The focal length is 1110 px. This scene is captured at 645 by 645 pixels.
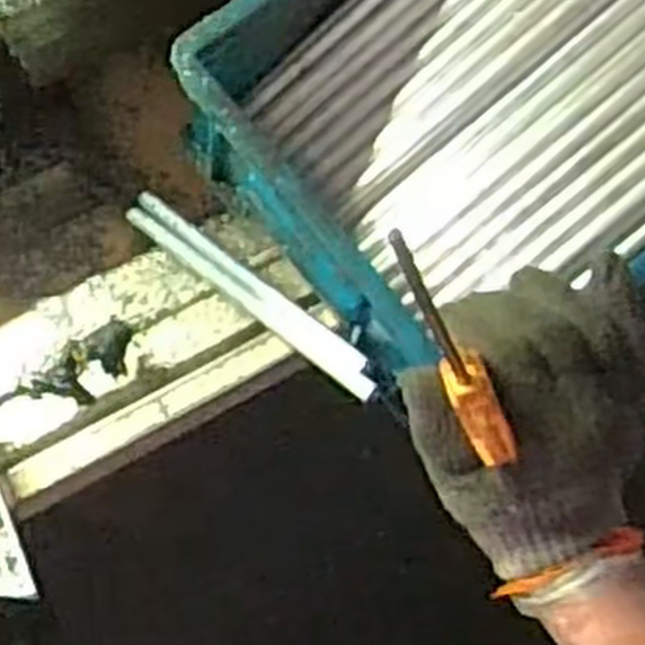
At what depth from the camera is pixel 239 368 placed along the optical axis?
0.677m

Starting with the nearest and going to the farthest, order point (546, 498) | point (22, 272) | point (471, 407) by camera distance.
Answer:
1. point (471, 407)
2. point (546, 498)
3. point (22, 272)

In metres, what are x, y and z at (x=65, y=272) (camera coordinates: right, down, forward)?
(-0.187, -0.037, 0.792)

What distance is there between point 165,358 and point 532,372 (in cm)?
30.7

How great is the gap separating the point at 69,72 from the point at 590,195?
38.2 centimetres

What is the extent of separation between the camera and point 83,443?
65.7cm

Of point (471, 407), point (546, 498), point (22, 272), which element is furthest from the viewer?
point (22, 272)

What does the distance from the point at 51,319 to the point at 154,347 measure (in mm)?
77

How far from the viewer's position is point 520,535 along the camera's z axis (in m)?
0.553

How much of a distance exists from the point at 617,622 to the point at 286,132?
331mm

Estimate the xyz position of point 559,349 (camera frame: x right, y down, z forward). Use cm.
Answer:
(11.2, 1.2, 54.0)

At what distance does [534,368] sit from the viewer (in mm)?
535

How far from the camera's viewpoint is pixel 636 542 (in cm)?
56.6

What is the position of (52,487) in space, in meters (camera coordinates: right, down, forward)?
(-0.158, 0.095, 0.647)

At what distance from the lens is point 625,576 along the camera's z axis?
556mm

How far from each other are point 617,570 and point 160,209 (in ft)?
1.216

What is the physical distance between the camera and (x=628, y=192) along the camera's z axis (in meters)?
0.640

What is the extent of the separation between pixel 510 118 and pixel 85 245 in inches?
12.70

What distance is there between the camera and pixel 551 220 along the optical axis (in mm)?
647

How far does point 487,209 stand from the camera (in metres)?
0.654

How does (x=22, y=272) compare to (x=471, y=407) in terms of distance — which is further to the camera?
(x=22, y=272)

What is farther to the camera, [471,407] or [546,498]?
[546,498]
